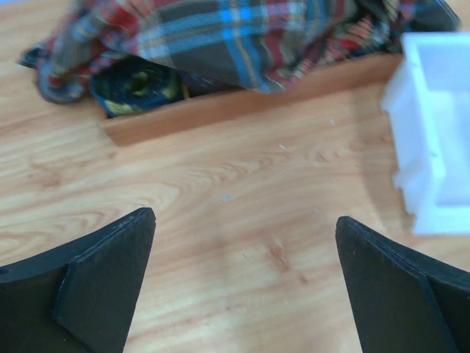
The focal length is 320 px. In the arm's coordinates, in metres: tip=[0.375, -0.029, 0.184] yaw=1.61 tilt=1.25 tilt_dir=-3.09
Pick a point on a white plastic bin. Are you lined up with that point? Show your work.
White plastic bin: at (465, 103)
Spot straight below the gripper: (254, 264)
Error right in the picture ≈ 0.239 m
Error up in the picture ≈ 0.179 m
Picture right, in the arm's axes = (cos(yaw), sin(yaw)) = (cos(1.61), sin(1.61)) = (-0.039, 0.999)
Picture up, in the arm's axes = (-sin(yaw), cos(yaw)) = (-0.999, -0.039)
Move = error right × picture right + error up × picture up = 0.239 × (-0.039, 0.999) + 0.179 × (-0.999, -0.039) = (-0.188, 0.232) m
Goal = tip + move = (0.375, -0.029) + (-0.188, 0.232) = (0.187, 0.203) m
Distance to move = √((-0.188)² + 0.232²) = 0.299 m
Lined up (within 0.02 m)? 0.299 ≥ 0.02, so no
